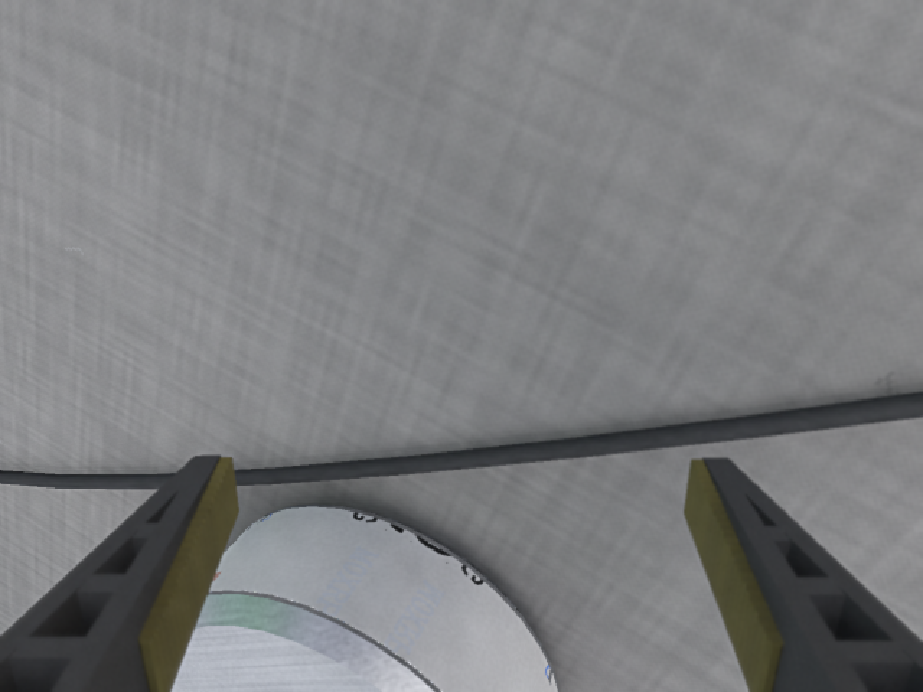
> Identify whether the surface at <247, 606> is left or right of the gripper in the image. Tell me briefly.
Should be left.
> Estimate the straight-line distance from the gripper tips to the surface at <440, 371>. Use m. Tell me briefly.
That's about 0.042 m.
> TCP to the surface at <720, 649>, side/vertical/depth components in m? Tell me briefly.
That's 0.048 m to the right, 0.053 m down and 0.024 m forward.
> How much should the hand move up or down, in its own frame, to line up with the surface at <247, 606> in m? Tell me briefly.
I'd say 0.045 m down.
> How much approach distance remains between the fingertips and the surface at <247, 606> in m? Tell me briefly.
Looks like 0.026 m.
